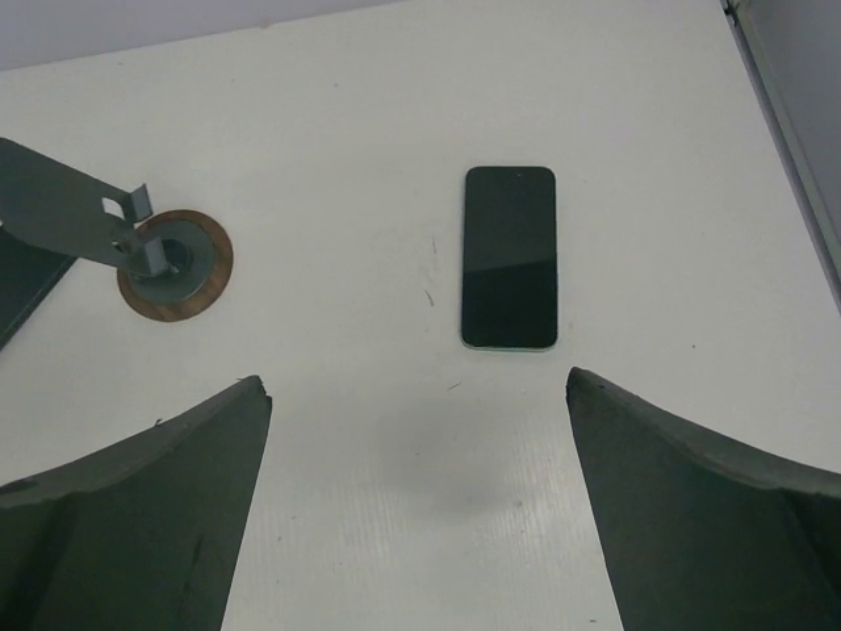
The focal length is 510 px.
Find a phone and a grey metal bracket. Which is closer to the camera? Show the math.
Phone: at (510, 257), depth: about 38.7 cm
Grey metal bracket: at (67, 204), depth: about 30.3 cm
Depths: 30.3 < 38.7
Answer: grey metal bracket
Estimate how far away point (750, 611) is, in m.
0.070
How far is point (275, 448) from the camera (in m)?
0.367
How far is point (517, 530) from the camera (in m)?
0.343
